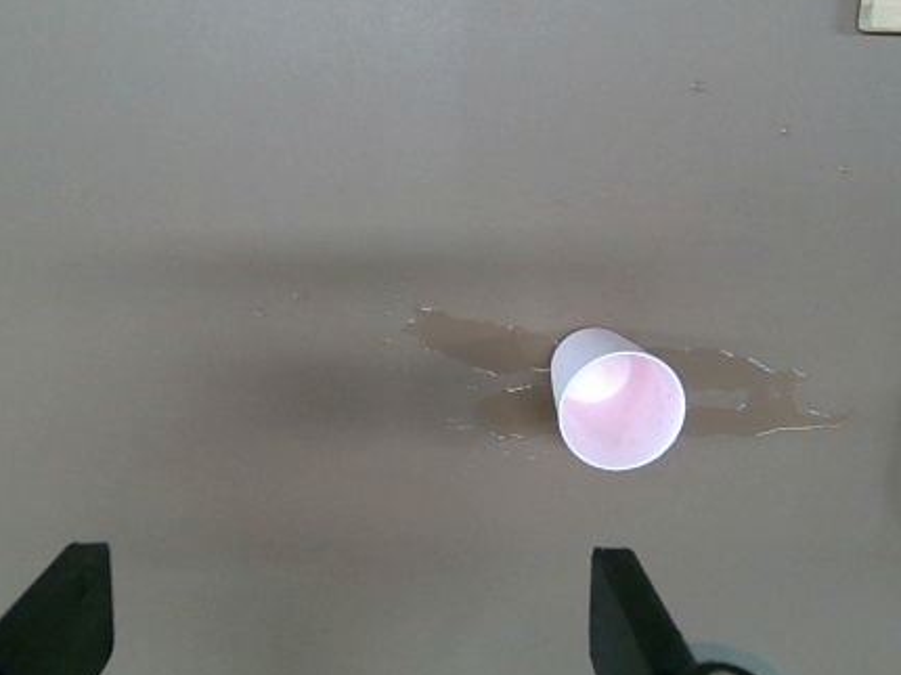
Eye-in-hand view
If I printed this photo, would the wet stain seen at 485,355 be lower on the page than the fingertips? no
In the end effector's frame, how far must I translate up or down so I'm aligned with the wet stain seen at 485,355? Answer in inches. down 1.5
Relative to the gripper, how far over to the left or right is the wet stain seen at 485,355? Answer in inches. right 2.5
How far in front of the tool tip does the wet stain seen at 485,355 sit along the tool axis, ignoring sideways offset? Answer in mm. 396
